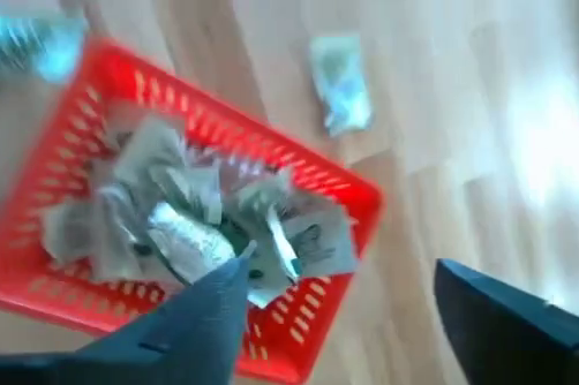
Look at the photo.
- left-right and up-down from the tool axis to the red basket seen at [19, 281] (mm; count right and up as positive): (-131, -26)
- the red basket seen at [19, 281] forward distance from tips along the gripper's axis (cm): 3.6
